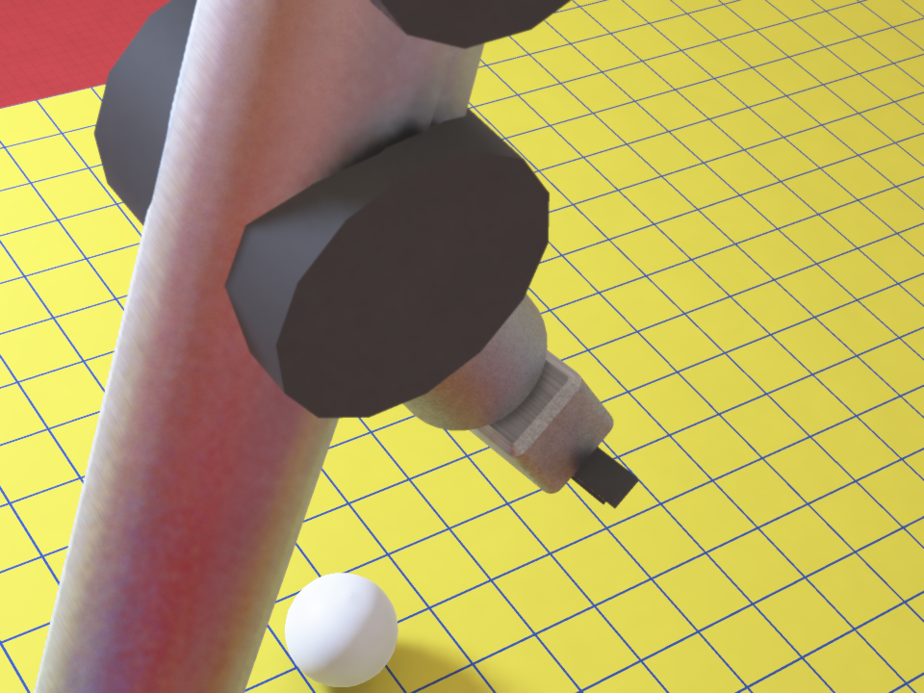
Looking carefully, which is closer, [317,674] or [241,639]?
[241,639]

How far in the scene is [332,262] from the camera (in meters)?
0.50

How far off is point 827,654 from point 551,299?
0.39m

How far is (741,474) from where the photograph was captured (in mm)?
1294

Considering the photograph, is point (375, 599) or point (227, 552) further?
point (375, 599)

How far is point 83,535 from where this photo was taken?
2.027 ft

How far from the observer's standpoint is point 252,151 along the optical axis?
0.50 m

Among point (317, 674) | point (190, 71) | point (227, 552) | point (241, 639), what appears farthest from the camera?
point (317, 674)

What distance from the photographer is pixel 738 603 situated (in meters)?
1.20

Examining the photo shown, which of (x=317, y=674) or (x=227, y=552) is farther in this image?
(x=317, y=674)

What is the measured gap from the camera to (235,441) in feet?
1.84

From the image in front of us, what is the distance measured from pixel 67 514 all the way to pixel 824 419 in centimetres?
59.5

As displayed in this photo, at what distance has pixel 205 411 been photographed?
0.56m

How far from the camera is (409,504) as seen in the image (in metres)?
1.22

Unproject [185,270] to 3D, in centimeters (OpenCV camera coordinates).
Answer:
(-8.7, -2.4, 53.1)

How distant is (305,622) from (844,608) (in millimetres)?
403

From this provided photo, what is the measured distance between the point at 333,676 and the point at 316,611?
0.04m

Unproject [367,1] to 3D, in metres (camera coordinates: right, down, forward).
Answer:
(-0.026, -0.095, 0.467)

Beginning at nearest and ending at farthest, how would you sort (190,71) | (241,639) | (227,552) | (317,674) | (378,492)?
(190,71) → (227,552) → (241,639) → (317,674) → (378,492)

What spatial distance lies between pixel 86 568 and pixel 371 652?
455mm

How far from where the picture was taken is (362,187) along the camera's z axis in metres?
0.50

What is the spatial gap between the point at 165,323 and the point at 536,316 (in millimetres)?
177

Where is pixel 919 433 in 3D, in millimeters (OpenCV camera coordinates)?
(367, 70, 1360)
